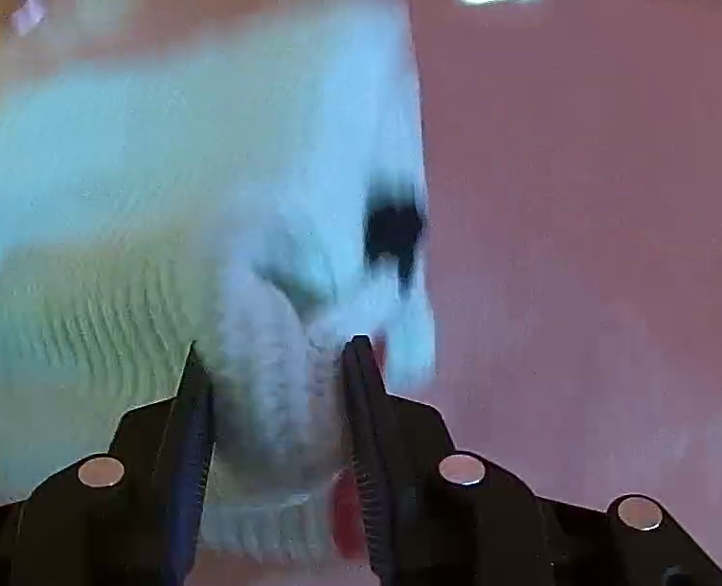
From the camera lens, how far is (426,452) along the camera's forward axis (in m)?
0.092

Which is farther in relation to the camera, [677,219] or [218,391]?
[677,219]

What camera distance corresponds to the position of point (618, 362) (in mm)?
207

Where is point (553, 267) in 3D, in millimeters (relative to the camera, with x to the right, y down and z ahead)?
(78, -9, 233)

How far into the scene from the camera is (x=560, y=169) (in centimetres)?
25.7

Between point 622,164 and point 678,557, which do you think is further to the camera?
point 622,164

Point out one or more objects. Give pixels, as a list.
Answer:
- garment (163, 259)

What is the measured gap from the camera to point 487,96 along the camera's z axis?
28.8cm

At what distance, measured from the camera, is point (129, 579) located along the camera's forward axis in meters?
0.067

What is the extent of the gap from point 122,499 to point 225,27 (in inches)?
13.78

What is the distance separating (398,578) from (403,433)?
2.7cm

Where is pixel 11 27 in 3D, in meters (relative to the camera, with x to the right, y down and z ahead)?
(-0.313, -0.235, 0.431)

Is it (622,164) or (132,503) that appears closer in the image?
(132,503)

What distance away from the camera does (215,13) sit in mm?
366

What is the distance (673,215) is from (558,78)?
10.1cm

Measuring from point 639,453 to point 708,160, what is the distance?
143 millimetres

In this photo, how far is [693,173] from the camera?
0.240 meters

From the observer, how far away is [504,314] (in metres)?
0.227
